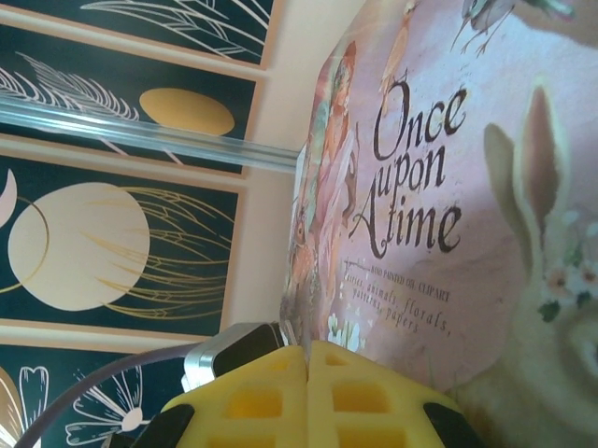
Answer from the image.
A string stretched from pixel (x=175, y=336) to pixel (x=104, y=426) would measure 19.1 cm.
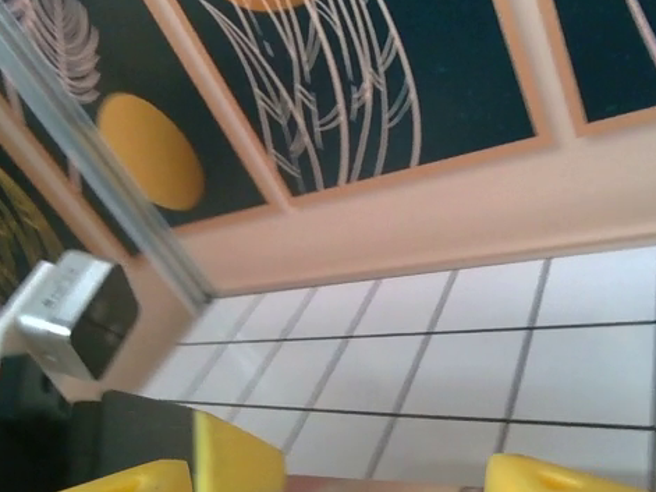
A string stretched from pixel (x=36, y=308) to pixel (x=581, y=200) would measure 49.0 cm.
